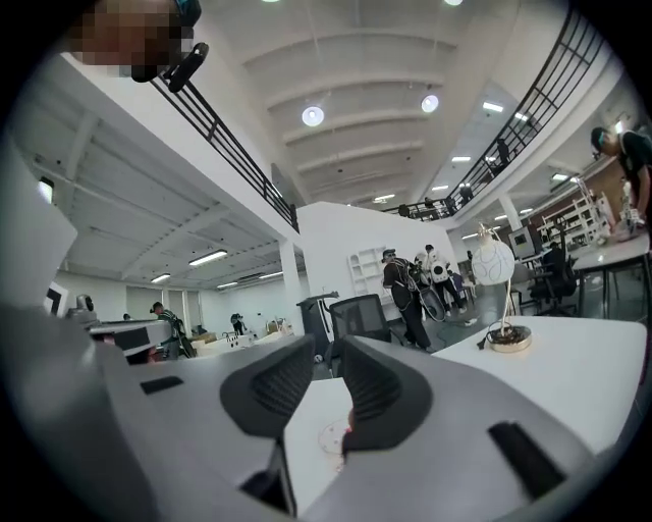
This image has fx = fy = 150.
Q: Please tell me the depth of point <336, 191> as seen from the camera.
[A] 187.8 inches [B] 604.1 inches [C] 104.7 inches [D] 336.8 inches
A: [D]
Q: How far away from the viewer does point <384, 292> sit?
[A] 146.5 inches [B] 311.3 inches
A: [A]
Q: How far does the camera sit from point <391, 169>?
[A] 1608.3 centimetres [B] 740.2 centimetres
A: [B]
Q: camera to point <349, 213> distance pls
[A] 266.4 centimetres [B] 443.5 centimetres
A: [B]
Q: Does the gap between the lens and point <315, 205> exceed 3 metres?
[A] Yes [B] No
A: [A]
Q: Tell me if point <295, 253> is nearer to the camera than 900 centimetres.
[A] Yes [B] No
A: [A]
